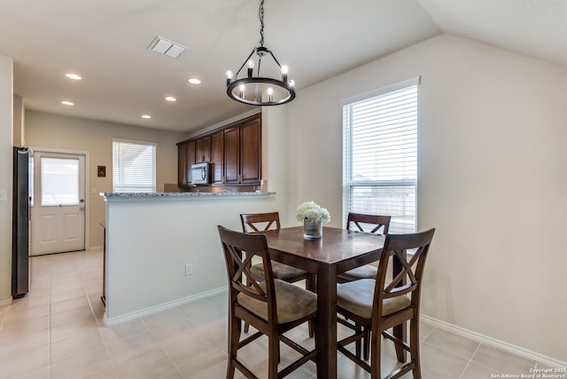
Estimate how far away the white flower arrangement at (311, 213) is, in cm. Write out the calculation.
Edge pixels: (296, 211), (329, 212)
True size ~ 25.9 cm
Size in the image = sqrt((329 - 296)**2 + (212 - 211)**2) = 33 px
Focal length ~ 260 px
Depth = focal length * true size / size in the image = 260 * 25.9 / 33 = 204.1 cm
